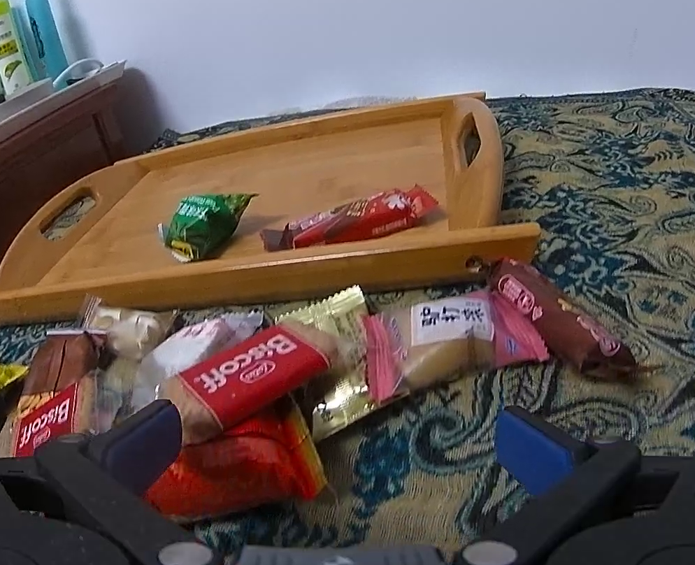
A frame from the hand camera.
Question: nearer the camera? the surface at <248, 228> or the surface at <438, 369>
Answer: The surface at <438, 369>

Question: What distance separates the surface at <248, 228> from the surface at <413, 79>? No need to be exact.
Answer: 15 inches

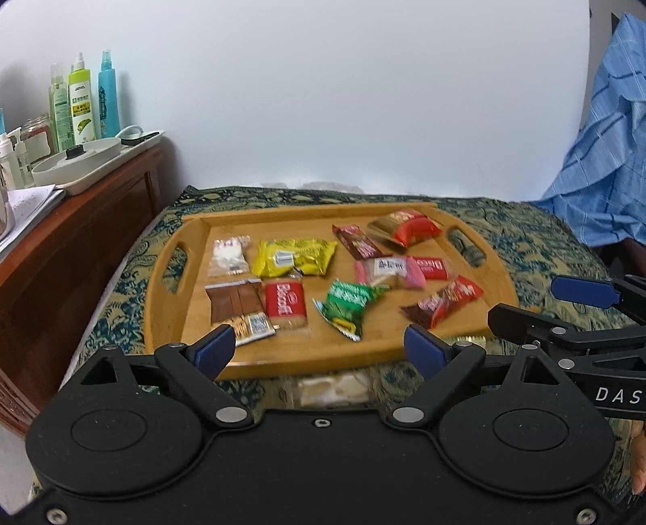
Question: nearer the camera? the yellow packet at pixel <294, 257> or the wooden tray at pixel <307, 210>
Answer: The yellow packet

Question: What distance separates the yellow packet at pixel <294, 257> from the dark wooden cabinet at pixel <80, 242>? No need to be exact.
Answer: 11 inches

